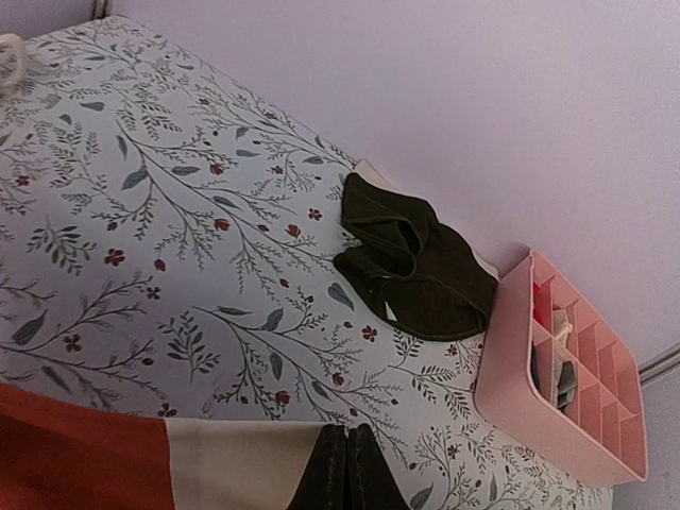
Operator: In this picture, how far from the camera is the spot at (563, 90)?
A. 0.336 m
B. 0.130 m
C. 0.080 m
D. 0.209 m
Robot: A
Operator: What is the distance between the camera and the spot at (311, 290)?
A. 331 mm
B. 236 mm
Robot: A
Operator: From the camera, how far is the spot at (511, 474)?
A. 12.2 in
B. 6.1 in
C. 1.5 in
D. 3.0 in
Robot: A
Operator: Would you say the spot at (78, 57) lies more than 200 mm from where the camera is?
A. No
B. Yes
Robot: B
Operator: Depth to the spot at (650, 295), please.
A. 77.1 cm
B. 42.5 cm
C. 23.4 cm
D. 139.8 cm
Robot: B
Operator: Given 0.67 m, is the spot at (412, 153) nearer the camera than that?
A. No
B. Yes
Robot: B
